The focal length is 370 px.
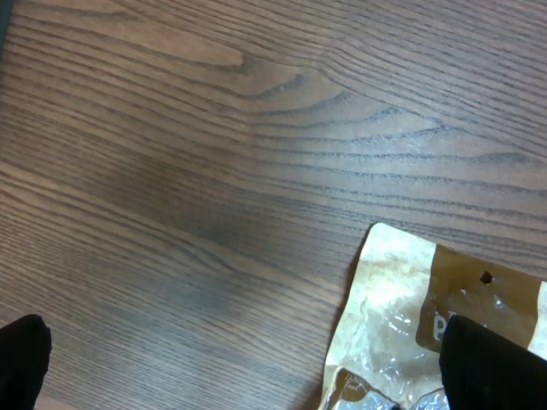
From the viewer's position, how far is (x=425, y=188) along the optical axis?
24.8 cm

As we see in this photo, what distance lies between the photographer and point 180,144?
0.24m

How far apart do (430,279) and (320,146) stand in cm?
11.5

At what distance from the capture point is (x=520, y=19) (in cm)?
23.6

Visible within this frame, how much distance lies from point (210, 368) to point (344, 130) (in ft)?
0.62

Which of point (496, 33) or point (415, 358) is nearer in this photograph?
point (496, 33)

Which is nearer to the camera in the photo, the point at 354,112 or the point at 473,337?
the point at 473,337

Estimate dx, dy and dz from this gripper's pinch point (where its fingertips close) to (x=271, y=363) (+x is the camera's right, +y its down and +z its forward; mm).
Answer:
(8, 79, 168)

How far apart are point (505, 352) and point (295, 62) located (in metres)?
0.20

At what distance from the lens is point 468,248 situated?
0.25m

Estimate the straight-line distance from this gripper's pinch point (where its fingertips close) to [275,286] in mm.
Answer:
162

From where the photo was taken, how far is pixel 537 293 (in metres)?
0.26

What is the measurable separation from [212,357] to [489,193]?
21.6cm

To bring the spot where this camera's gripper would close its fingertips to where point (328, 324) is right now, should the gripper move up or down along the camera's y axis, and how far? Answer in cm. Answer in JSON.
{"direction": "down", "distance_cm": 4.8}

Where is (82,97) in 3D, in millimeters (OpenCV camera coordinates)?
(-128, -73, 238)

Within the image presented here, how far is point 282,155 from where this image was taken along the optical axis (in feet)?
0.80

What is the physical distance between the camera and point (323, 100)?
0.789 feet

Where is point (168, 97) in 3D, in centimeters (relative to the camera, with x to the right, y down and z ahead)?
(-7.0, -7.1, 23.9)

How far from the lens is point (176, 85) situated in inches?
9.36

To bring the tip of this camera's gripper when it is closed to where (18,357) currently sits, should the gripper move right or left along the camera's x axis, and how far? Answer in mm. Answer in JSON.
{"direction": "left", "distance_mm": 47}

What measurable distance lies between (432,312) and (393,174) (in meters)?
0.10

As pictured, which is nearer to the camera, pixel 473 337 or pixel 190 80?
pixel 473 337

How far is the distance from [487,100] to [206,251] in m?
0.20

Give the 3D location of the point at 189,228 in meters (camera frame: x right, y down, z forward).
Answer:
(-0.058, 0.016, 0.249)

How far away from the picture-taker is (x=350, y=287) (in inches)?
10.08
